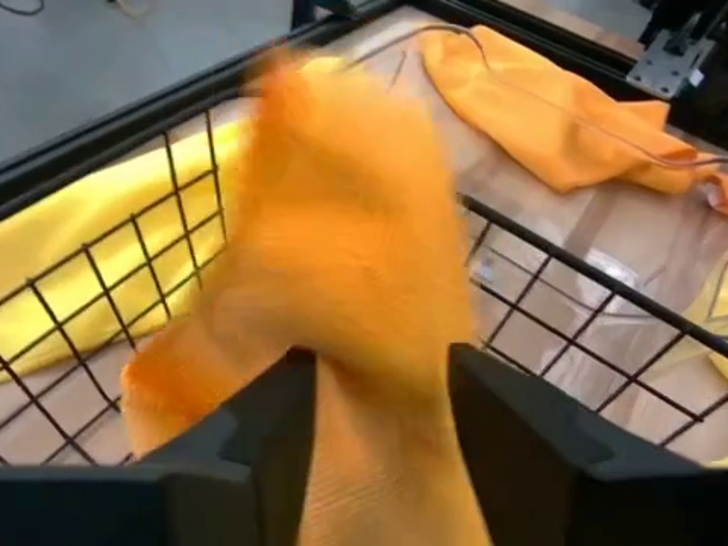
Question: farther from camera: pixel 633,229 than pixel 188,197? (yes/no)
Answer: Yes.

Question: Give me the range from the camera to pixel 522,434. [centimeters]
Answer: 7.2

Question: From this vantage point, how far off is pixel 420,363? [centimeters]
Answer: 11.2

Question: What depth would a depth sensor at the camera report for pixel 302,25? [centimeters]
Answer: 56.4

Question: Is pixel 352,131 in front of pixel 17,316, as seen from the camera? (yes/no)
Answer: Yes.

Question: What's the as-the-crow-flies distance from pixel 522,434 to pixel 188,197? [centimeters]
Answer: 29.4

